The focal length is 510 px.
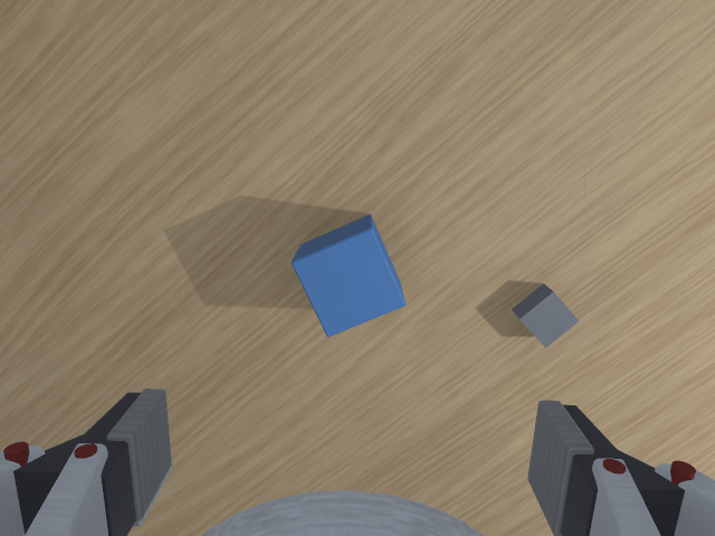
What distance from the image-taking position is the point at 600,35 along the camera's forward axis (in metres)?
0.311

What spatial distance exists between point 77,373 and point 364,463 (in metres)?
0.221

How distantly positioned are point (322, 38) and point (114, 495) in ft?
0.910

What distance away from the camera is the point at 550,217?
33.9 centimetres

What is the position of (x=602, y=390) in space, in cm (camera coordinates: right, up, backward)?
(17.7, -8.8, -37.1)

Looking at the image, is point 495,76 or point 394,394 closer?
point 495,76

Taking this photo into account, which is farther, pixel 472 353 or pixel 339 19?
pixel 472 353

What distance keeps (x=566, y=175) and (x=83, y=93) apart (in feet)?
1.024

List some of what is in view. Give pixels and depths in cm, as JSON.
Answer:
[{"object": "block", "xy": [545, 315], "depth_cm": 33.6}, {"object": "cube", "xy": [349, 276], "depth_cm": 29.8}]

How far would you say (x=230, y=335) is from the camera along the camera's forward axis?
0.363 meters

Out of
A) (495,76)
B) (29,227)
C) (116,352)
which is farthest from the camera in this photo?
(116,352)

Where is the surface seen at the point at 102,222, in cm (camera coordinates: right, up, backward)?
(-17.1, 3.0, -34.4)

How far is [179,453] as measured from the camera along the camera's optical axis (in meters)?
0.388

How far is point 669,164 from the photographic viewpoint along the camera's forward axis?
33.0cm

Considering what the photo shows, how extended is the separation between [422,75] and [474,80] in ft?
0.105

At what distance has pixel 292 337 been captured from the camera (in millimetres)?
363

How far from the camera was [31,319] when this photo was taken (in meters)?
0.362

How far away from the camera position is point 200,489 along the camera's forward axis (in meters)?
0.396
